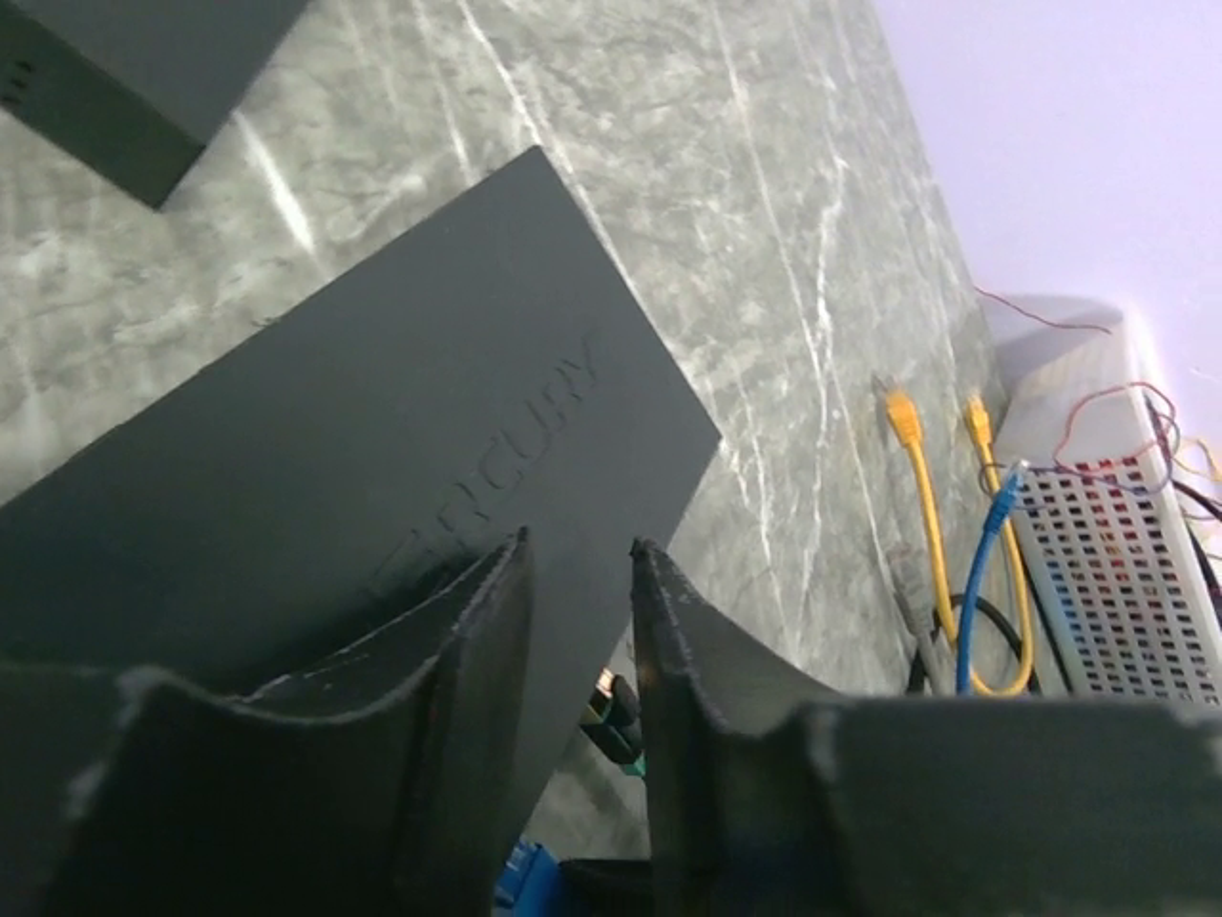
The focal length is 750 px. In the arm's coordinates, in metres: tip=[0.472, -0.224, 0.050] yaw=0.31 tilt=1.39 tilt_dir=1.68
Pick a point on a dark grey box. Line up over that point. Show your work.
Dark grey box: at (125, 81)
Spot straight below the gripper: (459, 584)
Offset right in the picture ≈ -0.094 m
Offset up in the picture ≈ 0.058 m
Picture right, in the arm's axes = (cos(yaw), sin(yaw)) = (cos(0.31), sin(0.31)) = (0.952, 0.305)
Picture up, in the arm's axes = (-sin(yaw), cos(yaw)) = (-0.305, 0.952)
Move = offset right * picture right + offset up * picture up = -0.094 * (0.952, 0.305) + 0.058 * (-0.305, 0.952) = (-0.107, 0.027) m
Target = tip + move = (0.472, -0.224) + (-0.107, 0.027) = (0.365, -0.197) m
Distance to move = sqrt((-0.107)^2 + 0.027^2) = 0.110 m
Lined up before moving (within 0.02 m)? 0.110 >= 0.02, so no
